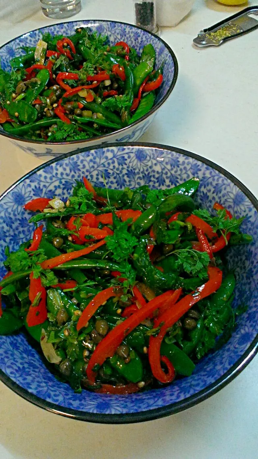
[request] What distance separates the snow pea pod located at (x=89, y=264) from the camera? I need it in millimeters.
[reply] 434 millimeters
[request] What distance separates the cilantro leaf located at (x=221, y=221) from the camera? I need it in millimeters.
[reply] 441 millimeters
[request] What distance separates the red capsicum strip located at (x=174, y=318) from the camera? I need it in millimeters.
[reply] 405 millimeters
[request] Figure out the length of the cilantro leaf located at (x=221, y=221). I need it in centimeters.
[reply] 4.3 centimeters
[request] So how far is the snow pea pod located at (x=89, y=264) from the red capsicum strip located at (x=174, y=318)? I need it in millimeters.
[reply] 87 millimeters
